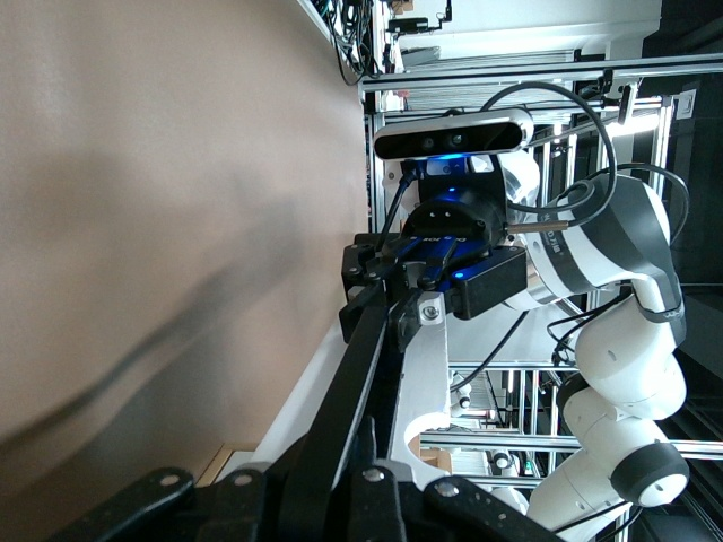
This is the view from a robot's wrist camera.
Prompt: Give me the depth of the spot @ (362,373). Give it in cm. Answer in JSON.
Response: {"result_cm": 15.5}

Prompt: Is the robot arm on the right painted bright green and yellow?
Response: No, the robot arm on the right is mostly white with dark gray parts.

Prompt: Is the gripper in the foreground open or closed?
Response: It looks open.

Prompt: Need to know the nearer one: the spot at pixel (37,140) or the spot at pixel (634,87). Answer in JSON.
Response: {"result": "spot at pixel (37,140)"}

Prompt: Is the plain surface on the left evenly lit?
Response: No, it has soft dark shadows and some brighter areas.

